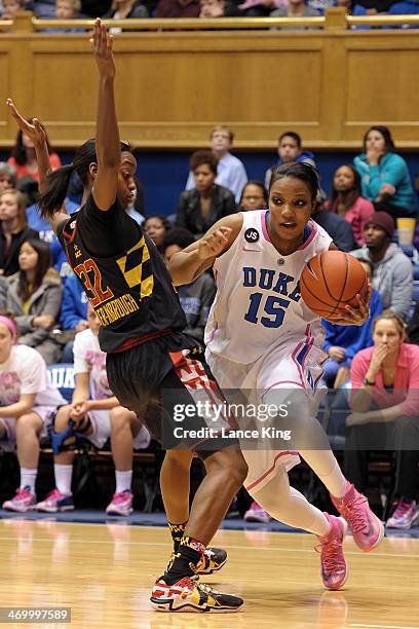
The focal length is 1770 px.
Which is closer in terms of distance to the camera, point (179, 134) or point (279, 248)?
point (279, 248)

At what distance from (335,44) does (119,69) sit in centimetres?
238

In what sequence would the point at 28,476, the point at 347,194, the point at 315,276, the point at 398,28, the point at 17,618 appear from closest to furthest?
the point at 17,618 → the point at 315,276 → the point at 28,476 → the point at 347,194 → the point at 398,28

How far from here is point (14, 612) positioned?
6.15 metres

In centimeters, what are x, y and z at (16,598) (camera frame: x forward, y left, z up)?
(666, 72, -107)

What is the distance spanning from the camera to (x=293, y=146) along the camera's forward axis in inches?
616

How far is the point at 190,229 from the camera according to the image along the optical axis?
50.2 ft

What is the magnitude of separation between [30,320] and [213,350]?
20.6 feet

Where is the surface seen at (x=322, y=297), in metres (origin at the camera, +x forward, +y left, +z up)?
(7.03, -0.45, 0.07)

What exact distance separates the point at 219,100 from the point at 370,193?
9.25ft

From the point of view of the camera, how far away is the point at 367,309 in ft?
23.5

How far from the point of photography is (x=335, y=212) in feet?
49.6

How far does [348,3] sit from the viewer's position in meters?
18.1

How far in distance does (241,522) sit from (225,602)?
16.6ft

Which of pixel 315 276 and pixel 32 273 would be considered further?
pixel 32 273

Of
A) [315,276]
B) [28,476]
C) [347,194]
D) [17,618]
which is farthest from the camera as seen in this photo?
[347,194]

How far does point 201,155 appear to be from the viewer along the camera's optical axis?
15153mm

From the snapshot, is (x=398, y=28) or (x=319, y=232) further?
(x=398, y=28)

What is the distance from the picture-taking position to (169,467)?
23.4 ft

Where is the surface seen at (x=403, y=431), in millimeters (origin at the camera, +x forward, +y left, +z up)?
(11510, -1257, -757)

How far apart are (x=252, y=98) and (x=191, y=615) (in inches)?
471

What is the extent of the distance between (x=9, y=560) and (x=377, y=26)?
33.9 feet

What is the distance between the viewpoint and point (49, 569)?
26.2 ft
